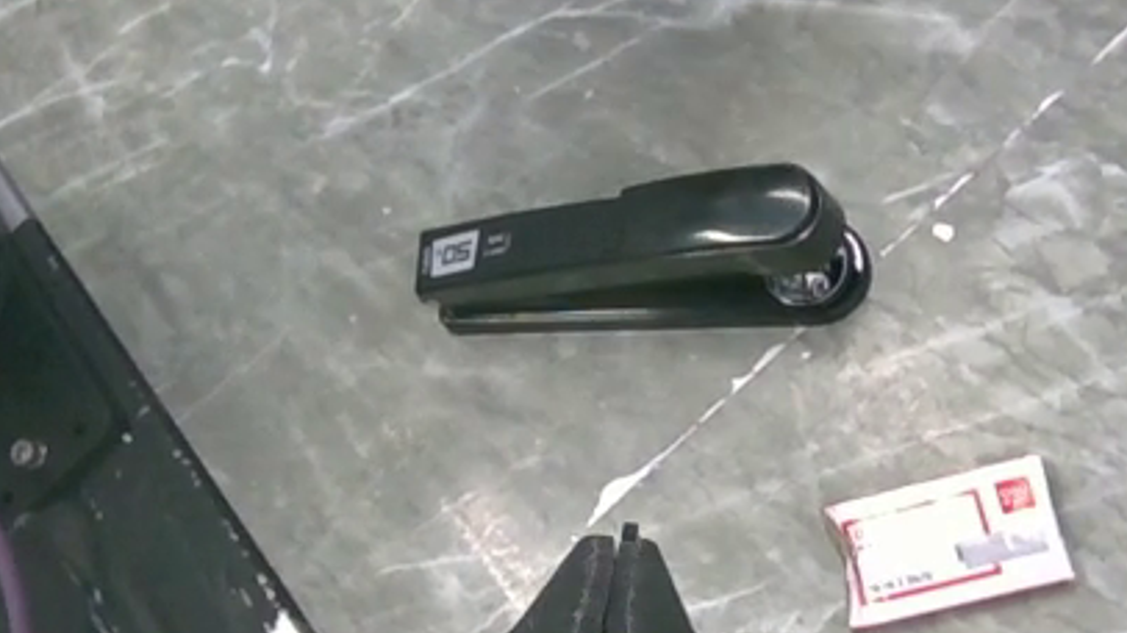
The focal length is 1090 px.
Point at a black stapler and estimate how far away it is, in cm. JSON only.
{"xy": [750, 248], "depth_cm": 31.7}
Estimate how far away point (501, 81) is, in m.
0.42
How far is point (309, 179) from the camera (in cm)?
43.4
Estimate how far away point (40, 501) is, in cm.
42.4
